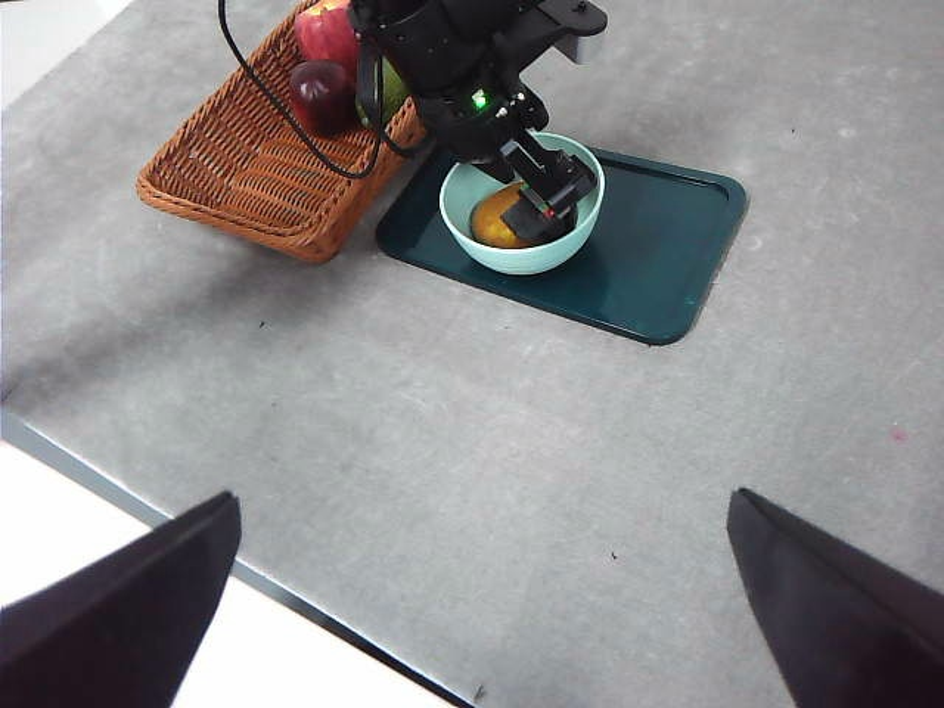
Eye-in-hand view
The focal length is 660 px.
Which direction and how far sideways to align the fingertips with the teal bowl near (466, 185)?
About 1.3 cm left, I think.

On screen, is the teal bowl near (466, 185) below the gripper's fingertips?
No.

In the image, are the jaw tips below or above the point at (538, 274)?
The jaw tips appear below the point at (538, 274) in the image.

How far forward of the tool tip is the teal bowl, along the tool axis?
Looks like 41.4 cm.

